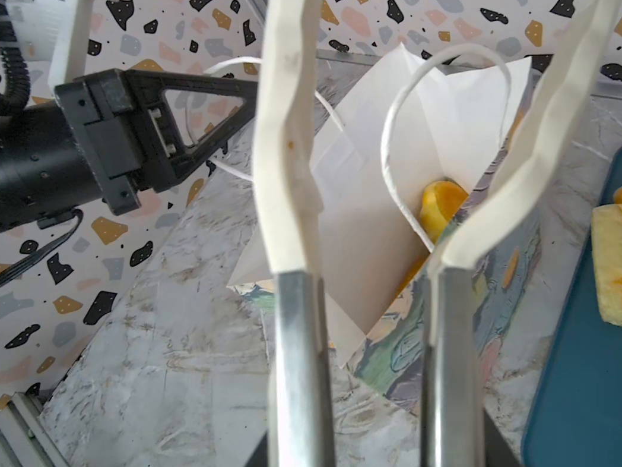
Q: Seen from the camera, which is farther off, the spot at x=183, y=151 or the spot at x=174, y=386?
A: The spot at x=174, y=386.
Q: Estimate how far the spot at x=402, y=318 lies from the spot at x=174, y=386 in the physical scene.
A: Around 46.0 centimeters.
Q: How far would I have to move to get from the spot at x=180, y=173 to the spot at x=470, y=275 in a straight line?
A: Around 22.2 centimeters.
Q: The spot at x=179, y=394 is how far from the camera?
A: Around 58.0 centimeters.
